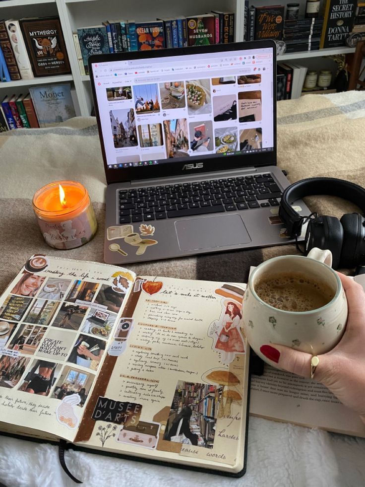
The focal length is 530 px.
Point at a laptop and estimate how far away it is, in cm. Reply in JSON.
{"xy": [190, 149], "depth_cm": 85.0}
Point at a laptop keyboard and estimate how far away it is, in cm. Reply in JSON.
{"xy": [198, 198], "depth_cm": 81.1}
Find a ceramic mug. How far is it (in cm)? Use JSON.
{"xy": [290, 322], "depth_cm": 51.6}
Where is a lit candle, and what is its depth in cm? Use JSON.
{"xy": [65, 214], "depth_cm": 71.2}
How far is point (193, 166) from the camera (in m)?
0.85
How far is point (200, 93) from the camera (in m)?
0.82
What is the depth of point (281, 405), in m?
0.55
